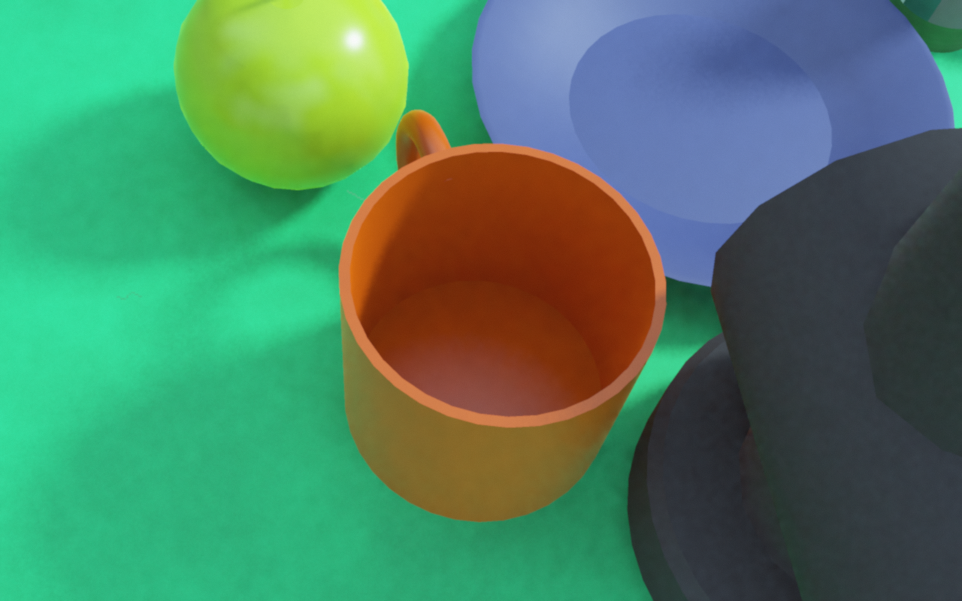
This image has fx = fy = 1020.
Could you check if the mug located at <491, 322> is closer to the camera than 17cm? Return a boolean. false
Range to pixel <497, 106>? approximately 39.0cm
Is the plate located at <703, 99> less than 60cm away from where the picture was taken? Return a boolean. true
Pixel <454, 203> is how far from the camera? approximately 32.5cm
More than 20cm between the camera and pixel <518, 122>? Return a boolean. true
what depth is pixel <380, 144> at approximately 36.1cm
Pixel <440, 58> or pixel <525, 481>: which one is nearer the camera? pixel <525, 481>
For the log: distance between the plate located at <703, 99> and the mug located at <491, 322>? approximately 14.2cm
